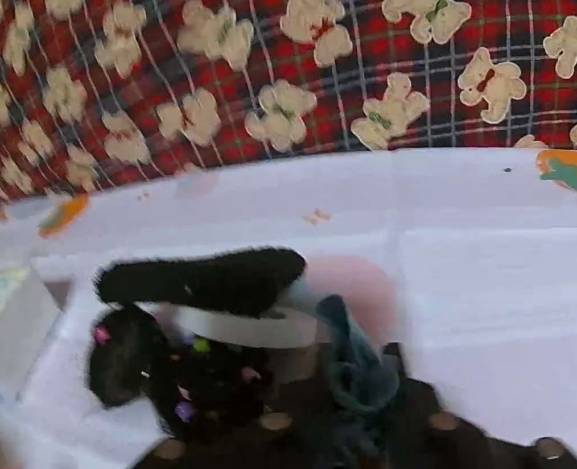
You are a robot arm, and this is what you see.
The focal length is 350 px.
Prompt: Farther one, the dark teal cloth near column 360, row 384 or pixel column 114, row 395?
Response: pixel column 114, row 395

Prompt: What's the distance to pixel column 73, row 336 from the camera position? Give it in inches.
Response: 8.7

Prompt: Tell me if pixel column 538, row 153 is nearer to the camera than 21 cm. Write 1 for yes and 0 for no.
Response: 0

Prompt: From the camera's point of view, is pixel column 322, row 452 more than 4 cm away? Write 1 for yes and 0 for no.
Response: 1

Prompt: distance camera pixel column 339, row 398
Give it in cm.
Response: 7.9

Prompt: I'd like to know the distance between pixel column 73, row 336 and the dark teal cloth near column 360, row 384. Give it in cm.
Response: 23.3

